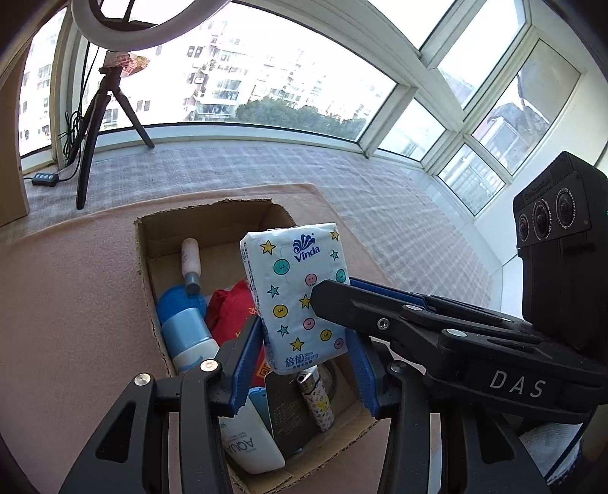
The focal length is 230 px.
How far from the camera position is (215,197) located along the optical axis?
0.32 meters

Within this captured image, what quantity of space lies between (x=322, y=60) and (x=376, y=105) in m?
0.31

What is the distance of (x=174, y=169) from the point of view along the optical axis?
0.33 m

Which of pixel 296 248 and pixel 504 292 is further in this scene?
pixel 504 292

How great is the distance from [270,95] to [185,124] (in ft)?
0.69

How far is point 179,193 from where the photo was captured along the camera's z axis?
30.3 centimetres

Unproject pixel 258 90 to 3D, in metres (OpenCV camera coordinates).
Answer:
(-0.107, -0.388, 0.428)

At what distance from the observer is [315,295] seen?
0.10m

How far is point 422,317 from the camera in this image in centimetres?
7.2

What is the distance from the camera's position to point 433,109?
30.00 inches

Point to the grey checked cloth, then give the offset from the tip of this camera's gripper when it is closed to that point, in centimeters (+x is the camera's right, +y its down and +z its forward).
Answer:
(266, 167), offset (-7.9, -22.1, 31.6)

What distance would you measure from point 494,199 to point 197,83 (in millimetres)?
1510

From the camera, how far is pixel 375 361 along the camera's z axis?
79 mm

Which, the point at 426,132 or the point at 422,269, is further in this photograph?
the point at 426,132

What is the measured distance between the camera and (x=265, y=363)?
0.17m

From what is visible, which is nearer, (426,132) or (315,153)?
(315,153)

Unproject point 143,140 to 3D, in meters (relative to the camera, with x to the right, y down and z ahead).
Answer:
(-0.290, -0.214, 0.304)
